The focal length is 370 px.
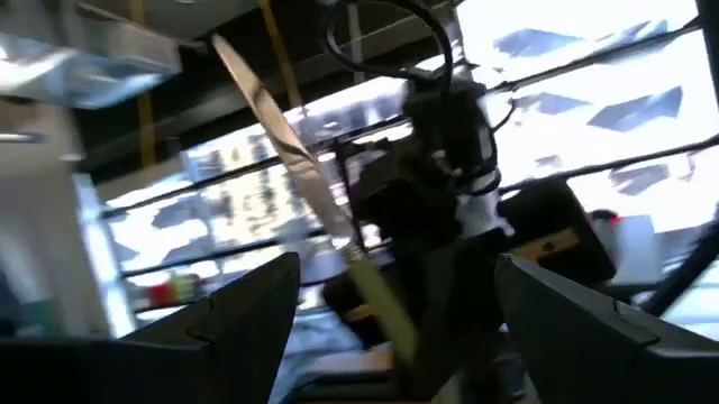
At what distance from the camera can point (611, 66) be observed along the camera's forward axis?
2860mm

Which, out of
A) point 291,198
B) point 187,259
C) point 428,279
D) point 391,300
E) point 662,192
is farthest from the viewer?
point 187,259

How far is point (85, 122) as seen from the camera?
407.3cm

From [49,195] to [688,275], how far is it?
17.229 feet

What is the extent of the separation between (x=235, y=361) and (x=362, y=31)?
3288 millimetres

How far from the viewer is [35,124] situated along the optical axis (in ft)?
12.341

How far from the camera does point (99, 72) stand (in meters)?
3.013

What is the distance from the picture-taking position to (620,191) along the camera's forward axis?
2984 mm

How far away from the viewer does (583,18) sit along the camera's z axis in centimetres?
283.4

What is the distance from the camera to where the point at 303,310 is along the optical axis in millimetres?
3489

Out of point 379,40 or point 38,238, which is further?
point 38,238

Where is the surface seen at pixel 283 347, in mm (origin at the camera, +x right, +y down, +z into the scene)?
(-20, 37, 93)

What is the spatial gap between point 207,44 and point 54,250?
2826 mm

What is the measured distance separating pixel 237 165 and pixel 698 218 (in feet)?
13.665

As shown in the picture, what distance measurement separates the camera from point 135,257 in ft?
14.555

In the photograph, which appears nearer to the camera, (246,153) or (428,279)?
(428,279)

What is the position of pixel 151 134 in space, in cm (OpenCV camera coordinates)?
(-228.3, -77.1, 388.8)

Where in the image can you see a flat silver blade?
(282, 125)
